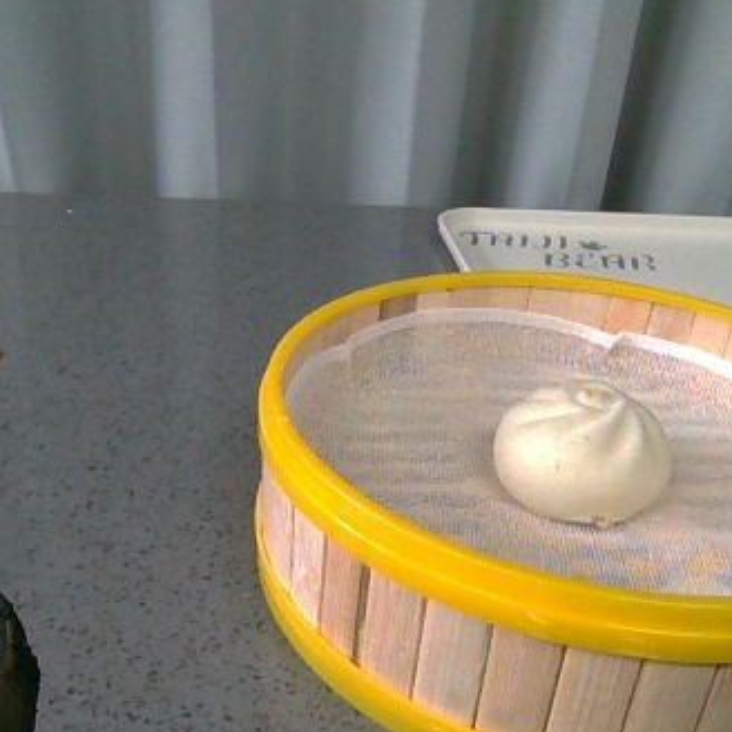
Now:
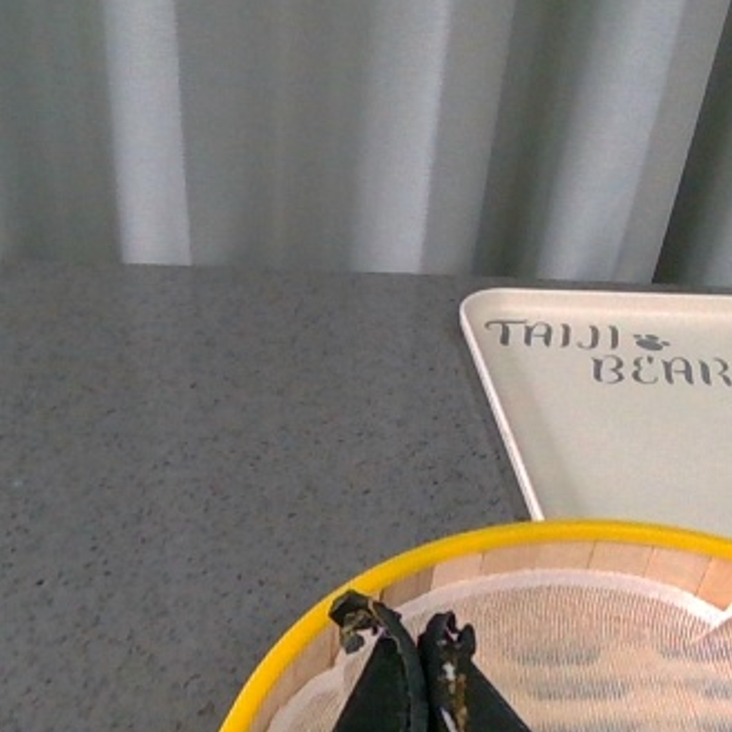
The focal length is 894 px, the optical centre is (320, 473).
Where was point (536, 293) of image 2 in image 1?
[500, 212]
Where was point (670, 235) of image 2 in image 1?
[611, 177]
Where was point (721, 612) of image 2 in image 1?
[614, 337]
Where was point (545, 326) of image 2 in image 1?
[507, 235]
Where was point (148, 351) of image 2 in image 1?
[189, 248]
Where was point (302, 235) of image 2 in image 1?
[311, 172]
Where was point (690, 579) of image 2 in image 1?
[596, 317]
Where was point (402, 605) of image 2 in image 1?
[393, 318]
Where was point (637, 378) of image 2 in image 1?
[579, 265]
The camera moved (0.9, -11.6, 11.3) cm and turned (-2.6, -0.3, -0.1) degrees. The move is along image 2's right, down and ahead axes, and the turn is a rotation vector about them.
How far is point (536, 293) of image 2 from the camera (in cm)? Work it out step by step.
Match in image 1: (500, 212)
Lens distortion: small
Without the rotation = (500, 212) rotated by (2.6, 0.3, 0.1) degrees = (508, 167)
Parallax in y = 167 - 293 = -126 px
Pixels from centre = 167 - 473 = -306 px
Depth = (focal length · move down - pixels from centre · move ahead) / parallax = (894 · (-11.6) - (-306) · 11.3) / (-126) = (-10370.4 - (-3457.8)) / (-126) = -6912.6 / (-126) = 54.9 cm
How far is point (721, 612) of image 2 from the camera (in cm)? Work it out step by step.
Match in image 1: (614, 337)
Lens distortion: small
Without the rotation = (614, 337) rotated by (2.6, 0.3, 0.1) degrees = (622, 295)
Parallax in y = 295 - 612 = -317 px
Pixels from centre = 295 - 473 = -178 px
Depth = (focal length · move down - pixels from centre · move ahead) / parallax = (894 · (-11.6) - (-178) · 11.3) / (-317) = (-10370.4 - (-2011.4)) / (-317) = -8359 / (-317) = 26.4 cm
